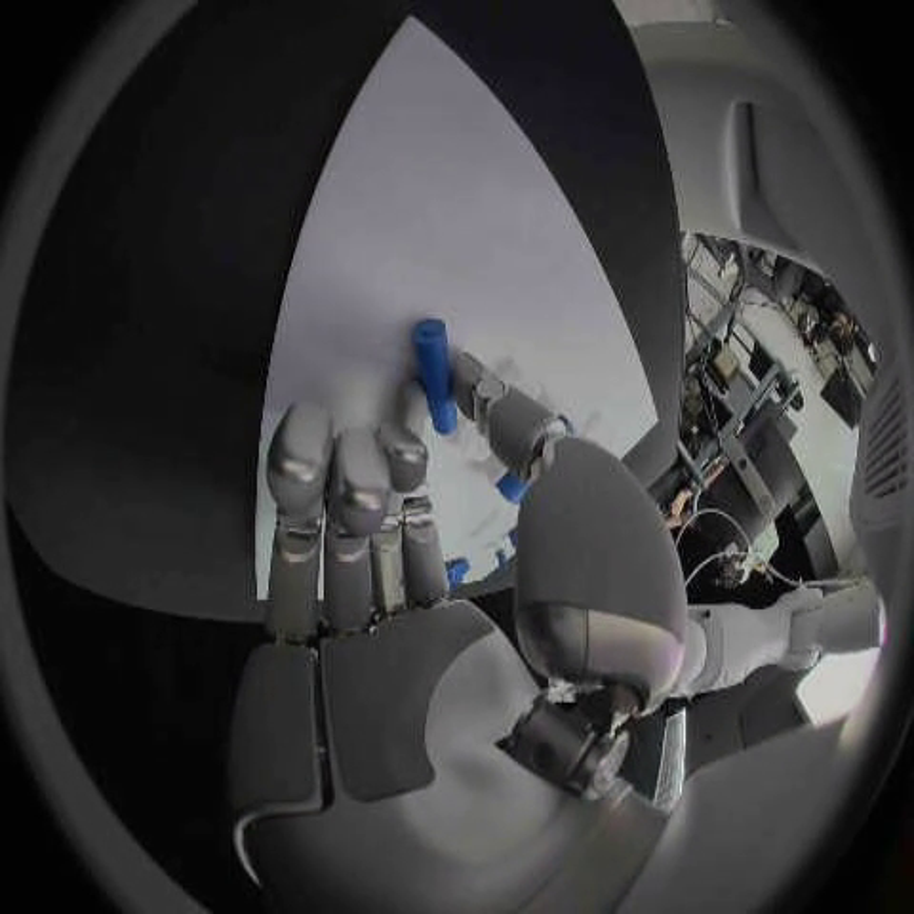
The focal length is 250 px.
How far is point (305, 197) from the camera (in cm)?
6.3
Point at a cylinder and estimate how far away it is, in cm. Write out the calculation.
Position in the image: (435, 372)
Edge pixels: (427, 318), (441, 435)
Size in pixels = √((441 - 427)² + (435 - 318)²) = 118 px
Real size ≈ 5.3 cm
Depth = focal length × real size / size in pixels = 250 × 5.3 / 118 = 11.2 cm
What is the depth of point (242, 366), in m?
0.091
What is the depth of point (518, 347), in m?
0.131
